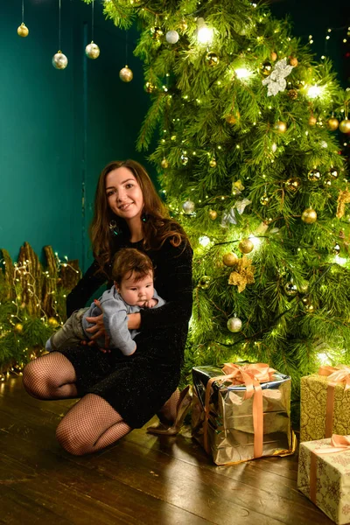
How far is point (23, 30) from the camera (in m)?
2.613
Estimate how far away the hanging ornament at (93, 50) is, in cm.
265.4
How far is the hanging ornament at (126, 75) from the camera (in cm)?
282.0
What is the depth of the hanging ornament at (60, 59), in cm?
268.0
